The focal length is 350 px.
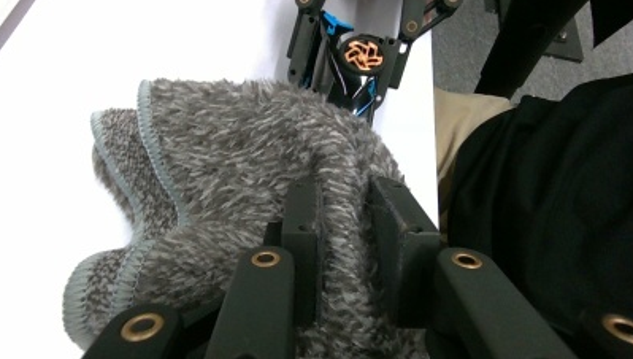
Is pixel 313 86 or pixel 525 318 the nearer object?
pixel 525 318

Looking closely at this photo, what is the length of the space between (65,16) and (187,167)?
18.6 centimetres

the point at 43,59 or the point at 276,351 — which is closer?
the point at 276,351

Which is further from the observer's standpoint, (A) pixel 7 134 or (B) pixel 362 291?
(A) pixel 7 134

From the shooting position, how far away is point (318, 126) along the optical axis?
121 millimetres

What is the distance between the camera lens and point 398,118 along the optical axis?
217 millimetres

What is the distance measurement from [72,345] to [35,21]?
0.199 m

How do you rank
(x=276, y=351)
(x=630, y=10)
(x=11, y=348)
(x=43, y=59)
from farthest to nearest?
(x=630, y=10)
(x=43, y=59)
(x=11, y=348)
(x=276, y=351)

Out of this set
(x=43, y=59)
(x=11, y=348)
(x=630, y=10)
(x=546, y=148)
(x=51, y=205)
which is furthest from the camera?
(x=630, y=10)

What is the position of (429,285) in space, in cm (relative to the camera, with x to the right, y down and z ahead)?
(2.4, 2.3, 7.5)

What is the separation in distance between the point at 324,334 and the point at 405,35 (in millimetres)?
147

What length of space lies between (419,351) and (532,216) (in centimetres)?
21.6

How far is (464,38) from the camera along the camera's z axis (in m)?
1.162

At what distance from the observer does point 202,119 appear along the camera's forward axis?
0.411ft

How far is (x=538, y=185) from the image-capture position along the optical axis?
0.267 meters

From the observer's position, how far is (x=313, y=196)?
90 millimetres

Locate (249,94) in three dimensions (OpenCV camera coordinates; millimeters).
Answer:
(-25, -32, 131)

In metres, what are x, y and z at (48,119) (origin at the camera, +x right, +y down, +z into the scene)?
(-0.151, -0.034, 0.192)

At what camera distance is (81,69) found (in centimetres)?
20.7

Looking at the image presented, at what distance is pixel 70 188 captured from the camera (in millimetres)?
178

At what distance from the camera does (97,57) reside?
0.694 ft

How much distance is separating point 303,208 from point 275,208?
0.023 m

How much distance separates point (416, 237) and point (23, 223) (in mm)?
192
